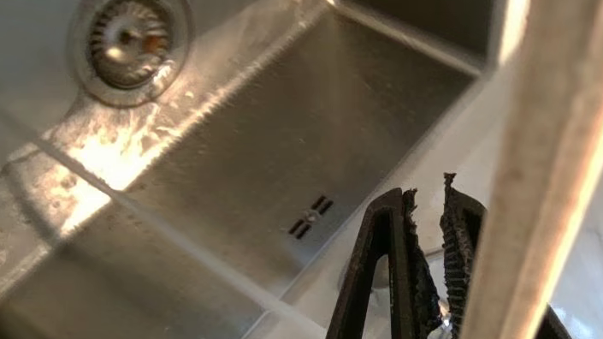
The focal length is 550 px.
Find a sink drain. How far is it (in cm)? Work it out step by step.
Location: (133, 22)
Edges: (77, 12), (181, 64)
Size in the image = sqrt((181 - 77)**2 + (64 - 12)**2) = 116 px
True size ~ 10.2 cm
Depth = focal length * true size / size in the image = 550 * 10.2 / 116 = 48.4 cm
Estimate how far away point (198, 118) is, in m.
0.555
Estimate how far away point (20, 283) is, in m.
0.474
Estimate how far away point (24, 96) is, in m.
0.412
